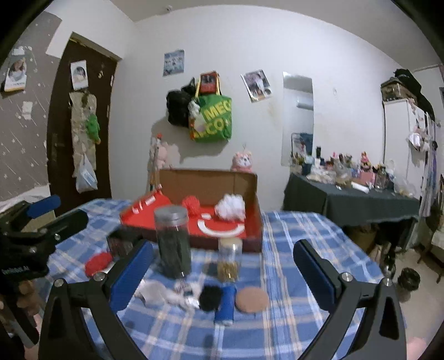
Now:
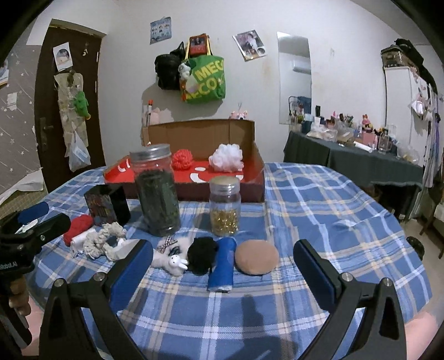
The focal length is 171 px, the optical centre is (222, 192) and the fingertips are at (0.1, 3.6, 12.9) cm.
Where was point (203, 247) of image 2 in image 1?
[212, 293]
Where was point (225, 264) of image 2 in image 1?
[227, 305]
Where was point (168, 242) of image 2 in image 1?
[182, 285]
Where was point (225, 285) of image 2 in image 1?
[227, 320]
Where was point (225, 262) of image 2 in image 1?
[228, 303]
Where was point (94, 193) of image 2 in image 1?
[116, 237]
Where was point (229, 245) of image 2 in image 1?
[231, 291]
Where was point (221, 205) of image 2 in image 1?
[226, 258]
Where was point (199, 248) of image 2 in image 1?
[209, 293]
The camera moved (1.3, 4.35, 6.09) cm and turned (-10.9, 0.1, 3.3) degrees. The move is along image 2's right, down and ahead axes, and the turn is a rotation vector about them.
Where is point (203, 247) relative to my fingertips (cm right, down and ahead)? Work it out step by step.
In image 1: (212, 293)
Lens distortion: significant, but it mostly cancels in the depth
With the camera's turn undone = (212, 293) rotated by (10.9, -0.1, -3.3) degrees = (217, 254)
Disparity in x = 217 − 203 = 14 px
Pixels from centre = 217 − 222 = -5 px
Depth = (focal length × move right − pixels from centre × move ahead) ÷ disparity = (171 × 1.3 − (-5) × 6.09) ÷ 14 = (222.3 − (-30.45)) ÷ 14 = 252.75 ÷ 14 = 18.1 cm
Right of the camera ≈ -2.1 cm
Down from the camera ≈ 6.1 cm
From the fingertips = (right, down, depth) − fingertips = (-2.1, 6.1, 18.1) − (0.1, 3.6, 12.9) = (-2.2, 2.5, 5.2) cm
Between the fingers? no
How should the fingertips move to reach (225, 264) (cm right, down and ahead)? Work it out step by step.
In image 1: (227, 305)
Lens distortion: too large to triangulate
Estimated depth ≈ 17.4 cm
Right of the camera ≈ 0.3 cm
Down from the camera ≈ 7.9 cm
From the fingertips = (right, down, depth) − fingertips = (0.3, 7.9, 17.4) − (0.1, 3.6, 12.9) = (0.2, 4.3, 4.5) cm
Between the fingers? no
